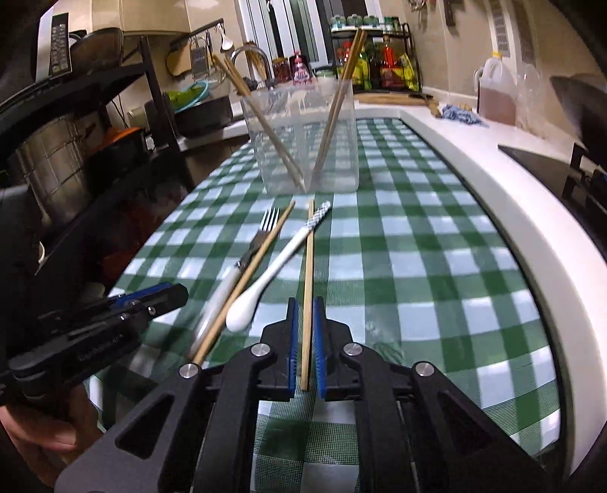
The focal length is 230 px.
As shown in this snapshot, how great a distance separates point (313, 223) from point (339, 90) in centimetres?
16.7

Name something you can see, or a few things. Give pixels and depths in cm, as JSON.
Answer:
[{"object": "chopstick", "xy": [309, 266], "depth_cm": 21.4}, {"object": "fork", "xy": [243, 262], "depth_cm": 23.0}, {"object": "bottle rack", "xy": [376, 65], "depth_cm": 81.7}]

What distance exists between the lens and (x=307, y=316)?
0.17 m

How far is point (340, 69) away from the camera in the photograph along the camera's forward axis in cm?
84.9

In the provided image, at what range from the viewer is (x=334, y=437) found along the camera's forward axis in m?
0.10

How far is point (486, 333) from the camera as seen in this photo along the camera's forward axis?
12.9 centimetres

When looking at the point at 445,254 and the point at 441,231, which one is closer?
the point at 445,254

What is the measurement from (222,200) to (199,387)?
1.113 feet

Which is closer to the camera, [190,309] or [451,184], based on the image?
[190,309]

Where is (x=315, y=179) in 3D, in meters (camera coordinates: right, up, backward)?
(0.017, 0.097, -0.316)

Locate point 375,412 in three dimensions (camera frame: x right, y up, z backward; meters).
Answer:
(0.020, -0.045, -0.050)

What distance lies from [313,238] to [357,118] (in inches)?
22.59

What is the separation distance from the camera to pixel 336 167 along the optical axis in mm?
300

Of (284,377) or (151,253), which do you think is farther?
(151,253)

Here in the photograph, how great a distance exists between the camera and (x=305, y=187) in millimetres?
325

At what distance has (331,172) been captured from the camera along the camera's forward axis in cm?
30.6

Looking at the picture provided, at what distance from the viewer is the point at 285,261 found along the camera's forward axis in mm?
227

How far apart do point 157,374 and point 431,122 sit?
0.62 meters
